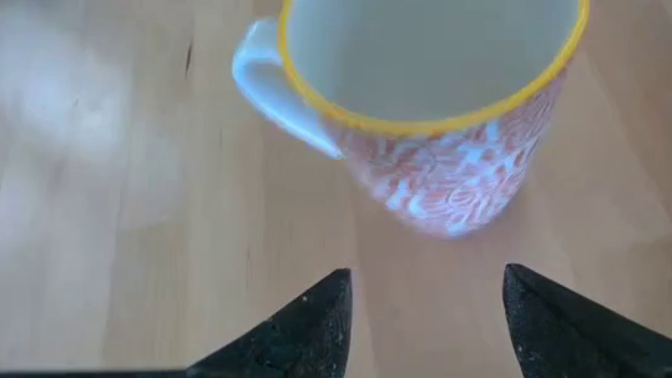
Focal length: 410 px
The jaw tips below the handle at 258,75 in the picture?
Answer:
Yes.
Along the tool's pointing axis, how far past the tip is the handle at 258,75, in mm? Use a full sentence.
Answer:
The forward distance from the fingertips along the tool axis to the handle at 258,75 is 54 mm.
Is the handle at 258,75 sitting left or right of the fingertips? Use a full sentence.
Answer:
The lateral correction needed for the handle at 258,75 is to the left.
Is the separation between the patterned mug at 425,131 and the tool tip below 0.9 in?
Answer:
No
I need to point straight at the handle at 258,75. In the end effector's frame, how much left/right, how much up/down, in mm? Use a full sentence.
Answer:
Aligning the claw with the handle at 258,75 in the tool frame takes 54 mm left and 55 mm up.
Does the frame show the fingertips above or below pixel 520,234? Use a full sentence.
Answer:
The fingertips appear below pixel 520,234 in the frame.
